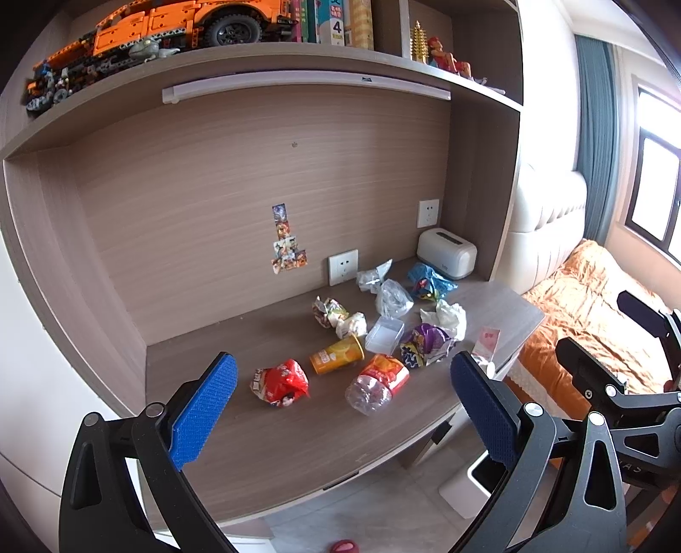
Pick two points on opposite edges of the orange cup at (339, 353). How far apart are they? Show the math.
Actual span ≈ 9.0 cm
Opposite edges: (312, 364), (360, 346)
Apparent span = √((360 - 312)² + (364 - 346)²) = 51 px
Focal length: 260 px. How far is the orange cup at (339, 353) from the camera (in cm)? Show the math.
Depth = focal length × actual span / apparent span = 260 × 9.0 / 51 = 45.9 cm
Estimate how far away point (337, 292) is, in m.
0.667
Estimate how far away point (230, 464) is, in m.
0.309
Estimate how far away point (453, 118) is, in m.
0.589
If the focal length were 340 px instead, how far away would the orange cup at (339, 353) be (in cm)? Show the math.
Depth = focal length × actual span / apparent span = 340 × 9.0 / 51 = 60.0 cm
